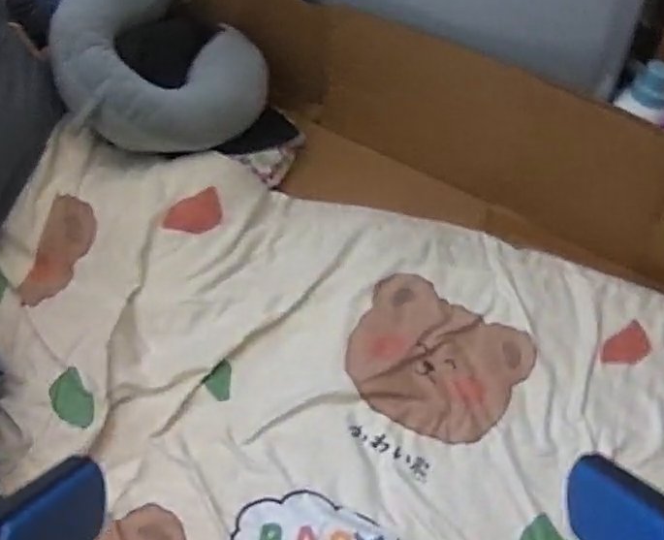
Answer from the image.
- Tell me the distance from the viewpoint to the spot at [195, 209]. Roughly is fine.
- Somewhere near 84 centimeters.
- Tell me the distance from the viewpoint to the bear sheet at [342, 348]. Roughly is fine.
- Somewhere near 79 centimeters.
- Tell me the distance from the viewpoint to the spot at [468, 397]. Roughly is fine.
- Somewhere near 77 centimeters.
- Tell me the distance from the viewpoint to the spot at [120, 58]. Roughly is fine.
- Somewhere near 83 centimeters.
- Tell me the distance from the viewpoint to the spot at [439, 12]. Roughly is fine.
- Somewhere near 86 centimeters.
